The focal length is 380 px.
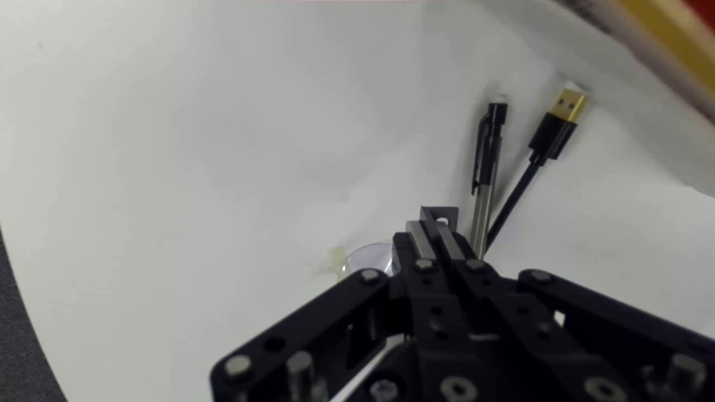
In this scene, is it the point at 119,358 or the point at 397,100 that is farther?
the point at 119,358

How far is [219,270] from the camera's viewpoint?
0.761 ft

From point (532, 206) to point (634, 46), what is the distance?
12.6 centimetres

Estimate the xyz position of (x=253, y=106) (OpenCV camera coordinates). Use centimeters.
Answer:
(-4.9, -4.7, 19.2)

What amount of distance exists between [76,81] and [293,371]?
193mm

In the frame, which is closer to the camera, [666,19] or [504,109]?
[666,19]

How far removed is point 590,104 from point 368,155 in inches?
4.23

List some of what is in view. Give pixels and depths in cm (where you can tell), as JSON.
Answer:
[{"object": "dark bracket", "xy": [438, 211]}, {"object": "pen", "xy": [487, 162], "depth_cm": 19.1}, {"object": "cable", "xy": [553, 135]}]

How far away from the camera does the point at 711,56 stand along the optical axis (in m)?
0.082

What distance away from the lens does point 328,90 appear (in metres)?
0.187

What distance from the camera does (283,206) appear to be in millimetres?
213

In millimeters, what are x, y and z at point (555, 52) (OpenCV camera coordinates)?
(84, -61, 158)

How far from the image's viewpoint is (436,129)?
0.191 metres

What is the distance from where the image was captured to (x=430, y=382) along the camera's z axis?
0.072 meters

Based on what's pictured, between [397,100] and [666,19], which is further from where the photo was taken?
[397,100]

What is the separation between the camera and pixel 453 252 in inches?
5.36

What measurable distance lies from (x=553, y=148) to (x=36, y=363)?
1747 mm

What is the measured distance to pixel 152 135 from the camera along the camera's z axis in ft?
0.661
